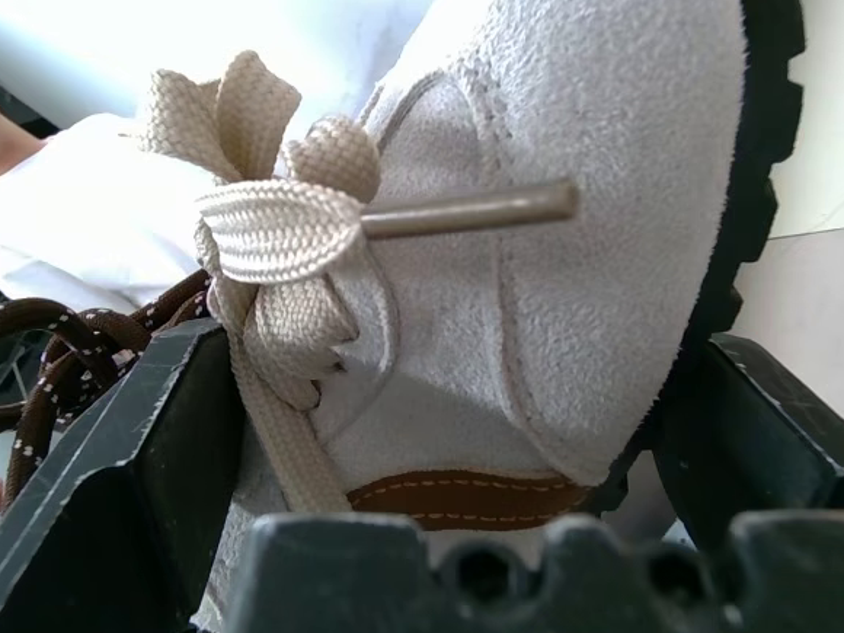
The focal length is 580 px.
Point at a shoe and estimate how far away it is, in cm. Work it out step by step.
Pixel: (453, 381)
Endpoints: (210, 308), (712, 250)
Apparent size = √((712 - 210)² + (308 - 250)²) = 505 px
Physical size ≈ 6.9 cm
Distance from the camera = focal length · physical size / apparent size = 580 · 6.9 / 505 = 7.9 cm
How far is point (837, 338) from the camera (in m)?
0.24
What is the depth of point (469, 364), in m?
0.07
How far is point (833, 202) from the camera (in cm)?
26.9
